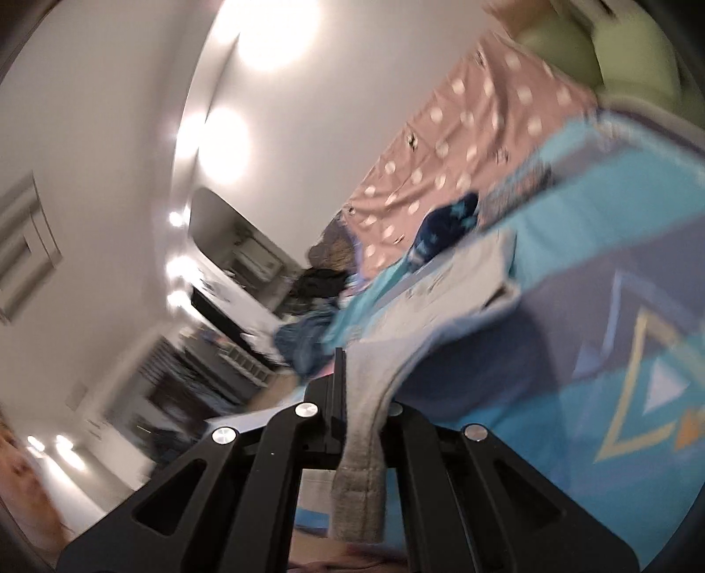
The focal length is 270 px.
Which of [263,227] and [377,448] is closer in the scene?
[377,448]

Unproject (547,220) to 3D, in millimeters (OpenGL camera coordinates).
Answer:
(336, 113, -362)

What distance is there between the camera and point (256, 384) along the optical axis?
4.325m

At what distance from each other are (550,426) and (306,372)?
1.226 m

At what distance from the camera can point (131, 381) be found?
3.675 meters

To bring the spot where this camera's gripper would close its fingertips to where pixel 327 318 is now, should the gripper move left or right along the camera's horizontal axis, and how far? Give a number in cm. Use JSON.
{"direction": "left", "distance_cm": 11.7}

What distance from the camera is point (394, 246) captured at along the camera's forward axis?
125.1 cm

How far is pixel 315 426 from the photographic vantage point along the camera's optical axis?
7.6 centimetres

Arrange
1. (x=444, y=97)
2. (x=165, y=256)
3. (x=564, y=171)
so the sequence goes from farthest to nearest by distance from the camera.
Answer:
(x=165, y=256) → (x=444, y=97) → (x=564, y=171)

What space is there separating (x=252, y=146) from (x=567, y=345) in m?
2.192

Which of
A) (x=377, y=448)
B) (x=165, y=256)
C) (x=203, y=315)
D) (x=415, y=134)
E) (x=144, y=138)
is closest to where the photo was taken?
(x=377, y=448)

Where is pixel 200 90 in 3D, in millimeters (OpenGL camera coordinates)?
(-1154, 1514, -1431)

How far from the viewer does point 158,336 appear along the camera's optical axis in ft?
13.435

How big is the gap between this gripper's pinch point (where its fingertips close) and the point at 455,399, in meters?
0.227

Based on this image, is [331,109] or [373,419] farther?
[331,109]

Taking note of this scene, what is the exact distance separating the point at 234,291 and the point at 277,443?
366.0 cm

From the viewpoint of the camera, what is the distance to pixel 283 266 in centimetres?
437.7

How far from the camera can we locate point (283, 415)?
7.6cm

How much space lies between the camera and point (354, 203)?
5.296ft

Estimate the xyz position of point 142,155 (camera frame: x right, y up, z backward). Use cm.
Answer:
(-193.8, 121.7, -174.0)

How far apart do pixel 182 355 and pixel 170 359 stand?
28.0cm

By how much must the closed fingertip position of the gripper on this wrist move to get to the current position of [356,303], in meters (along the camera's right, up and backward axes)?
(0.028, -0.045, -1.150)

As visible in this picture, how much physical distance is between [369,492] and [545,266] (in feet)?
1.218

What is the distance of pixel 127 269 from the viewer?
257.2cm

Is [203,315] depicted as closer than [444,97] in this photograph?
No

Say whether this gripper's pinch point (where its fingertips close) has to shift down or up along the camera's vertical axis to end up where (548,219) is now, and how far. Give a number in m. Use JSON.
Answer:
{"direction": "up", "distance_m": 0.149}

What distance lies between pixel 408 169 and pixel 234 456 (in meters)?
1.424
